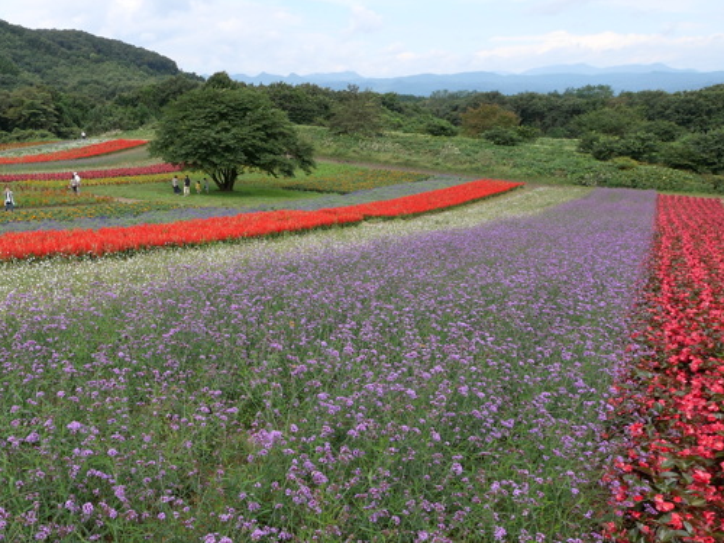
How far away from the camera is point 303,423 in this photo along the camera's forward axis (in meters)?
4.80

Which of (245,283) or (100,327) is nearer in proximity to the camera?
(100,327)

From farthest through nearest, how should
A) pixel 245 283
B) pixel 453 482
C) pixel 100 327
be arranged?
pixel 245 283 > pixel 100 327 > pixel 453 482

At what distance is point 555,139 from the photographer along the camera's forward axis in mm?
88734

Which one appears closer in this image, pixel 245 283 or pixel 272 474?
pixel 272 474

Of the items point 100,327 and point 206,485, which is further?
point 100,327

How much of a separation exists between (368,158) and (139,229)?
47.7 meters

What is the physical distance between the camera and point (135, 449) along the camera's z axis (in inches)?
153

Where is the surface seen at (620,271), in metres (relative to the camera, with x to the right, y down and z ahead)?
(5.41, 0.19, 14.95)

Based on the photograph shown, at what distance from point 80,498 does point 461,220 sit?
2340 centimetres

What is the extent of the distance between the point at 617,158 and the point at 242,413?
65944mm

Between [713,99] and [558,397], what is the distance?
100920 millimetres

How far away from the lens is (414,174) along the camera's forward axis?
54616 mm

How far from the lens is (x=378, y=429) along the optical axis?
15.6 feet

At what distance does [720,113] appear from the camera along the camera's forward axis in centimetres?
9206

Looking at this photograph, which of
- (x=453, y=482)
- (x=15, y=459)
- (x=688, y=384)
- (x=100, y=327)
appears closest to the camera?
(x=15, y=459)

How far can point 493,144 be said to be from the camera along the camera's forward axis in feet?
245

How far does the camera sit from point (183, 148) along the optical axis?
31.6 meters

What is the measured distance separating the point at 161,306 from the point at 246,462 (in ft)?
14.0

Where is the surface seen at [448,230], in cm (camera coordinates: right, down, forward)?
(256, -116, 2134)

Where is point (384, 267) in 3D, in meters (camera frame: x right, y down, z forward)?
(0.31, -0.01, 12.16)

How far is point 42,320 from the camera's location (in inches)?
267

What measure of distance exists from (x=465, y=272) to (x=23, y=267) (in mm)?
9003
